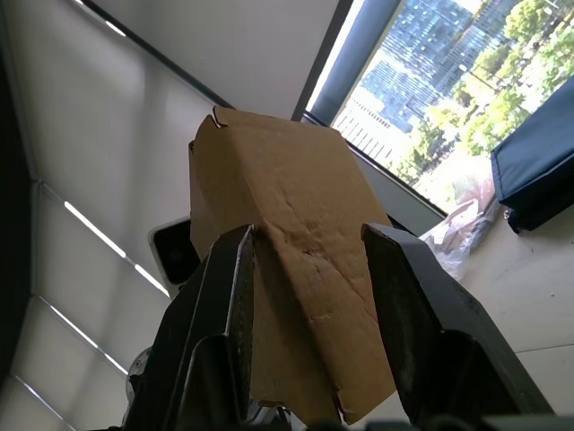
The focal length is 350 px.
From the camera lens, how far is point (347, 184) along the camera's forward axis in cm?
13.9

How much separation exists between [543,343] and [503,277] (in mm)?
132

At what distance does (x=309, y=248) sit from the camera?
4.18 inches

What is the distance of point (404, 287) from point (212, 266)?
1.59 inches

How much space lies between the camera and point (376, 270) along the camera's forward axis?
0.088m

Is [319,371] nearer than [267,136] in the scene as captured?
Yes

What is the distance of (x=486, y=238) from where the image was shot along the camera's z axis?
1.742 ft

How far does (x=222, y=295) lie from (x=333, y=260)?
0.050m

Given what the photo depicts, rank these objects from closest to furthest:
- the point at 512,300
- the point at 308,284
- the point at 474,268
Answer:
the point at 308,284 < the point at 512,300 < the point at 474,268

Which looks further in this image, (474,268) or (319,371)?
(474,268)

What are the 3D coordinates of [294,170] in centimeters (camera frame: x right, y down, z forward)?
(0.2, -1.5, 12.2)

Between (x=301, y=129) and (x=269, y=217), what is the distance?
4.8 cm

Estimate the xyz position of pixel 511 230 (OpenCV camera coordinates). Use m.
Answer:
(0.309, 0.023, 0.483)

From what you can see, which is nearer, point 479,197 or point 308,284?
point 308,284

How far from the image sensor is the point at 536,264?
14.99 inches

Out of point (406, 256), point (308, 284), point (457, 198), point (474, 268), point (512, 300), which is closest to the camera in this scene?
point (406, 256)

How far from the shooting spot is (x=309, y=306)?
0.097 metres

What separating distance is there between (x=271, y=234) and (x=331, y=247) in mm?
21

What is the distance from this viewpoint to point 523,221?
434mm

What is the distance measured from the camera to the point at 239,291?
0.235ft

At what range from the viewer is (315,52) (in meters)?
0.951

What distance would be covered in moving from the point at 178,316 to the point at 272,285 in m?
0.041

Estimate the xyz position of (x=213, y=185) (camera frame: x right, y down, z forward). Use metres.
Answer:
(-0.027, -0.010, 0.122)
